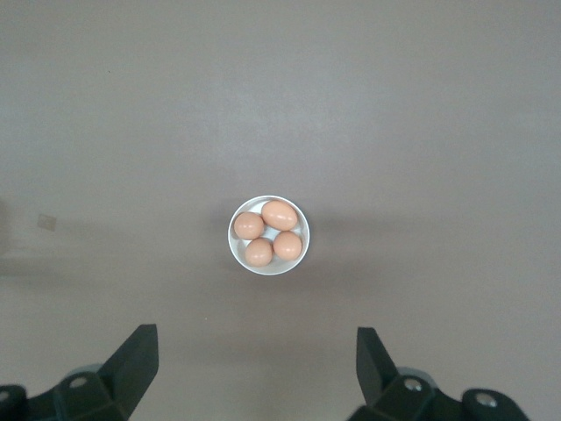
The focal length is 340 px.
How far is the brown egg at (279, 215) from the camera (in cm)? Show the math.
True size ≈ 5.5 cm
Edges: (263, 207), (295, 223)
Size in pixels = √((295 − 263)² + (223 − 207)²) = 36 px
Depth = focal length × true size / size in pixels = 340 × 5.5 / 36 = 51.9 cm
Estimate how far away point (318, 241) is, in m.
0.544
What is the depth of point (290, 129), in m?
0.520
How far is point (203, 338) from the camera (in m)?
0.572
